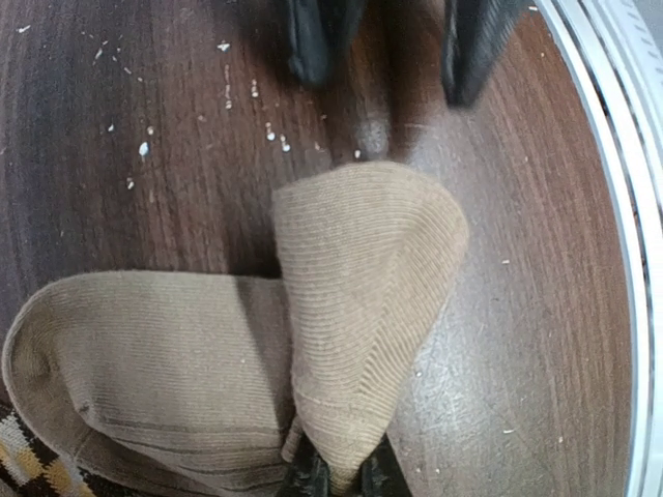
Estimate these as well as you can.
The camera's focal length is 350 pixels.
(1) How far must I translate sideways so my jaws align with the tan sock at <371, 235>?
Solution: 0.005 metres to the right
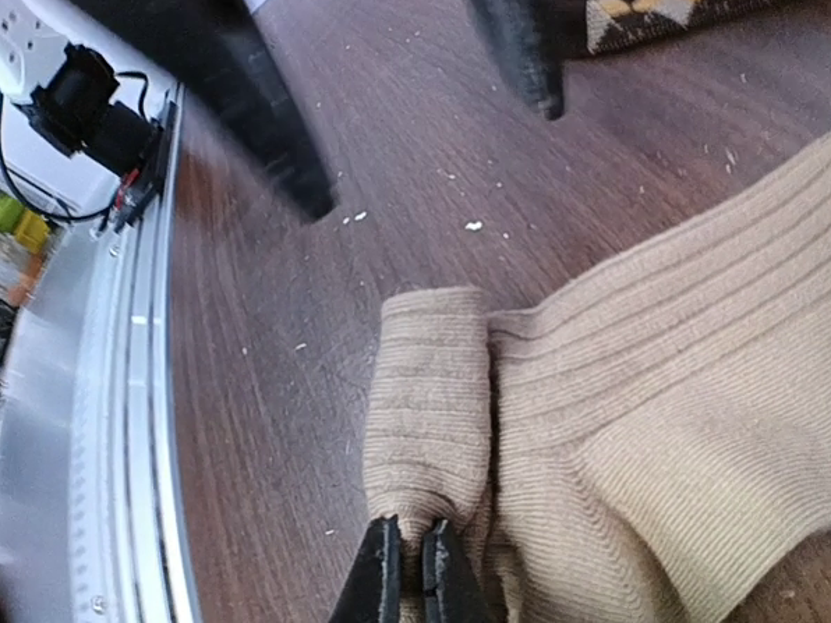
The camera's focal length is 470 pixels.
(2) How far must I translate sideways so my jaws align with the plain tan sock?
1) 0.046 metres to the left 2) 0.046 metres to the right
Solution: 2
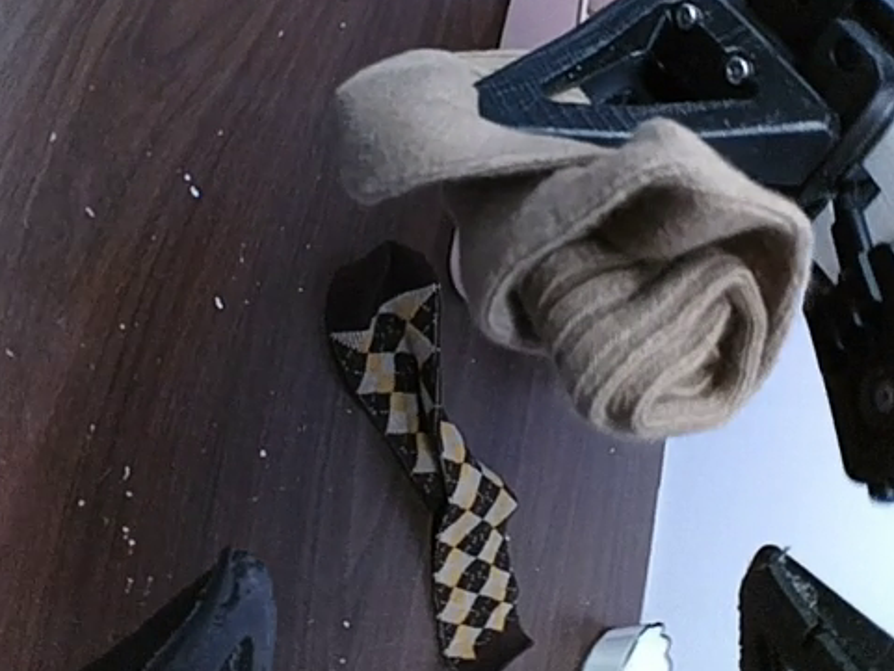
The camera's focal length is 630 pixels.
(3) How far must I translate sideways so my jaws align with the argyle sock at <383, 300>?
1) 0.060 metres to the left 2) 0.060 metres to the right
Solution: 1
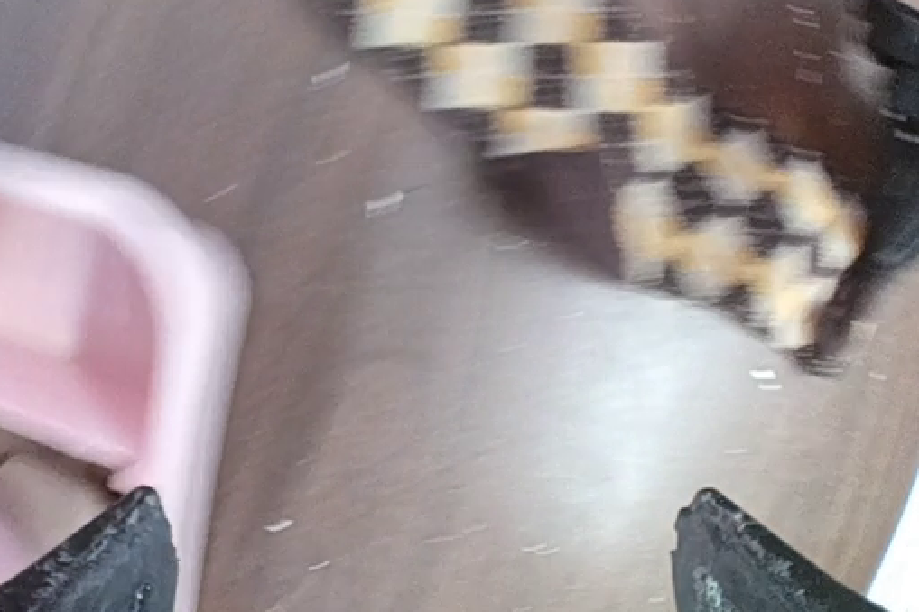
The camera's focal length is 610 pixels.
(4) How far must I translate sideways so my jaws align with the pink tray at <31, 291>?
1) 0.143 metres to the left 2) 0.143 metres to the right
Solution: 1
